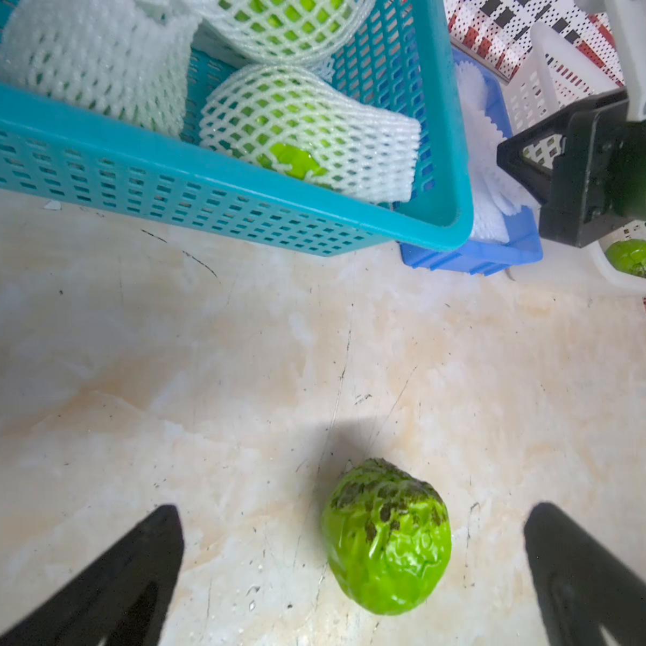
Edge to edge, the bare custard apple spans 69 millimetres.
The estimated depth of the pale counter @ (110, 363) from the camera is 186 millimetres.
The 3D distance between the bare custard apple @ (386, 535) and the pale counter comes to 163 millimetres.
